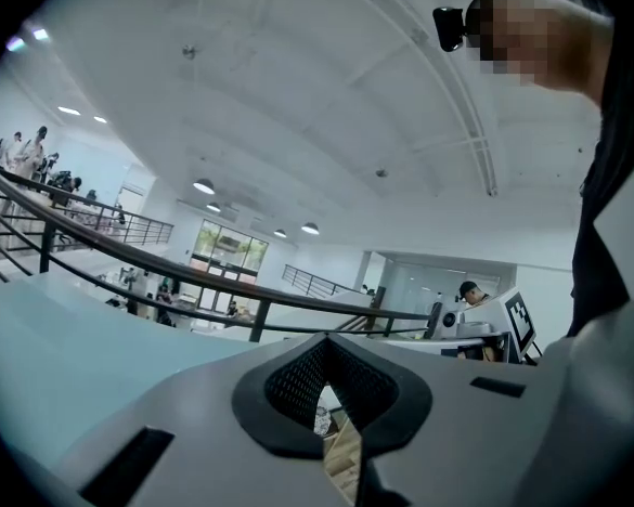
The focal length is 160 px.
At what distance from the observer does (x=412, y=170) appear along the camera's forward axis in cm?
275.3

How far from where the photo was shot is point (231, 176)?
4821 millimetres

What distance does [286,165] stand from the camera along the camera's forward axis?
4.00 m

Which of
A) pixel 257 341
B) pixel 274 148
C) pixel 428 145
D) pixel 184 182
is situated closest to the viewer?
pixel 257 341

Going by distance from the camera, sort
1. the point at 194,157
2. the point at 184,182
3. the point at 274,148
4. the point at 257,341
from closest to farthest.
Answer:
the point at 257,341 → the point at 274,148 → the point at 194,157 → the point at 184,182

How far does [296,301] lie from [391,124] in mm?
2801

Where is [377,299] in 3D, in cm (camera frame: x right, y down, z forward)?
(139.2, 107.2, 355.8)

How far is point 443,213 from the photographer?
2.80m

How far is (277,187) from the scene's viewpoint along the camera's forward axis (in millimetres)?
5012

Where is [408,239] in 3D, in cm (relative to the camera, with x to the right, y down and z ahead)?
(206.8, -30.5, 340.0)

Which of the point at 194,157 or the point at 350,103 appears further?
the point at 194,157

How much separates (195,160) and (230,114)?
2689 mm

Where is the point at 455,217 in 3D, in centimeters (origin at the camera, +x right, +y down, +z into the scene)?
(274.4, -71.6, 258.7)

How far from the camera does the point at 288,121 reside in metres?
2.59

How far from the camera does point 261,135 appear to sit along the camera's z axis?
3134 mm

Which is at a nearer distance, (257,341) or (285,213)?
(257,341)

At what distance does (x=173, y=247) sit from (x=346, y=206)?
727.5 centimetres

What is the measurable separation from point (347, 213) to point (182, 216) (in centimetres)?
696.4

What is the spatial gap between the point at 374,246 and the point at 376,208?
109.4 centimetres

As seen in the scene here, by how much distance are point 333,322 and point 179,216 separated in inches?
298.42

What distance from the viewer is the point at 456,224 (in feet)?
8.41

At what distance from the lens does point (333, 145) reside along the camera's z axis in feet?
9.60

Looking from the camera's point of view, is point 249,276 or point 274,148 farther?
point 249,276
